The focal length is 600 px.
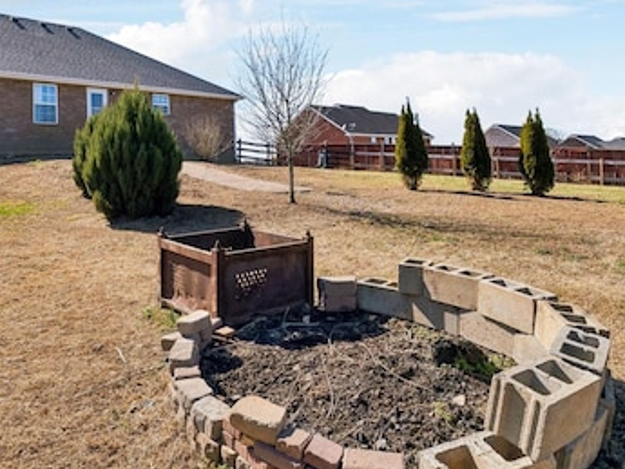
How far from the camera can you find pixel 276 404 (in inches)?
135

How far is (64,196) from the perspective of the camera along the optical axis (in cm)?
1244

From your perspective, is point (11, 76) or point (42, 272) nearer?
point (42, 272)

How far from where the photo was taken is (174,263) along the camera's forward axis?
218 inches

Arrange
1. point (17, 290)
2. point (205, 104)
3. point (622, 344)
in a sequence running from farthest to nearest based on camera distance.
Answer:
1. point (205, 104)
2. point (17, 290)
3. point (622, 344)

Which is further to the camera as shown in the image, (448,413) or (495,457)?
(448,413)

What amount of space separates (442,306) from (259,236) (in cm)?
206

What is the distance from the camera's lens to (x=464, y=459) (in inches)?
110

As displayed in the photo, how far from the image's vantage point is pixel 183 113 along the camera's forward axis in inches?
964

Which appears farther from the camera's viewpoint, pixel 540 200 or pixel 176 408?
pixel 540 200

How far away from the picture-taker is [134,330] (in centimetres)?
525

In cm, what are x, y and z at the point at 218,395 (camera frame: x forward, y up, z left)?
(376, -99, 59)

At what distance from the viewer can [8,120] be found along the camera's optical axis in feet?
64.8

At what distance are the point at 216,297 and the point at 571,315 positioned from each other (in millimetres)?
2594

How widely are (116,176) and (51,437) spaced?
23.6 feet

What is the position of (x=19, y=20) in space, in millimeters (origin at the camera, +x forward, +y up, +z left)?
(22897, 8526, 11698)

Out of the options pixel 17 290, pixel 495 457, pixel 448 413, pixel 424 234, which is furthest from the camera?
pixel 424 234

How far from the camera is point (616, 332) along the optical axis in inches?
206

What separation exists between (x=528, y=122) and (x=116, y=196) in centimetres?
1149

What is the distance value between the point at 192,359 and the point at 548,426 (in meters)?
2.27

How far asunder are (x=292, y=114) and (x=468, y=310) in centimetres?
1012

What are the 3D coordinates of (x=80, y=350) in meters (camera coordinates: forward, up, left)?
(4.87, -0.93, 1.88)

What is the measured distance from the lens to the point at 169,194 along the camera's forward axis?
420 inches
